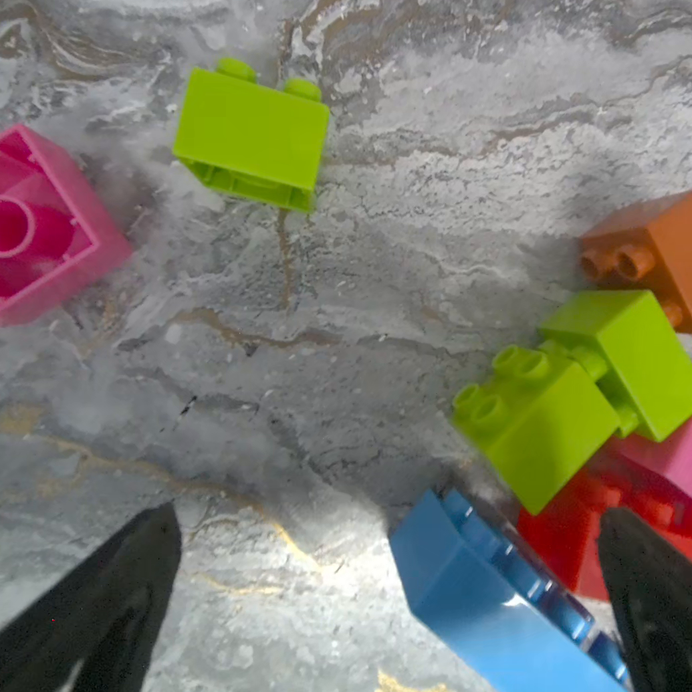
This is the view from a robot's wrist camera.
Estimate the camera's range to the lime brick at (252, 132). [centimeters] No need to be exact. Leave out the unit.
10
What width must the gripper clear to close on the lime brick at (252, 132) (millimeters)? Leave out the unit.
32
